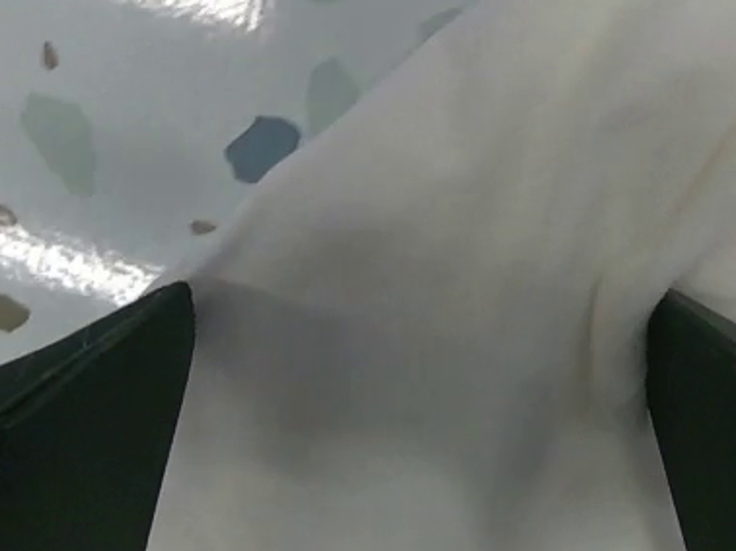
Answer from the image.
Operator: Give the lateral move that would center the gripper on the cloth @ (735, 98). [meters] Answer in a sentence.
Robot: Taken left-right from the claw, the cloth @ (735, 98) is located 0.058 meters to the right.
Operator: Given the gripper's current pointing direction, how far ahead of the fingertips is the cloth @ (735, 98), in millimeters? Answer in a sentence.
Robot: The fingertips would draw even with the cloth @ (735, 98) after a forward move of 21 millimeters.
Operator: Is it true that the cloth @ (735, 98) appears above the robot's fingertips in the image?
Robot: Yes.
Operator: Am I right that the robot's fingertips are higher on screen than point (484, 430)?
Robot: Yes.
